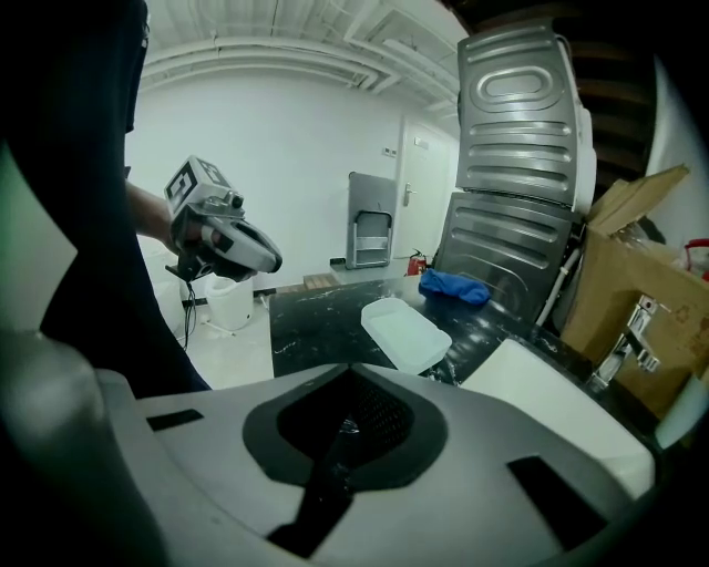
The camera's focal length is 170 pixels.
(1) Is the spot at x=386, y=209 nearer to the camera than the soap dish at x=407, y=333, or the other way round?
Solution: the soap dish at x=407, y=333
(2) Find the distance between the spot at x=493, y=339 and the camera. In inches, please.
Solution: 9.1 in
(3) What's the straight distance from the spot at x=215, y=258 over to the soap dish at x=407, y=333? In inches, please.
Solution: 12.2 in
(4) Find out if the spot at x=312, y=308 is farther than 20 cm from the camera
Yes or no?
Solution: yes
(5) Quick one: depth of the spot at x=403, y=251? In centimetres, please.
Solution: 260.4 cm
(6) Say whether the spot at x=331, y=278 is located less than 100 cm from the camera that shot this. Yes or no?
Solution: no
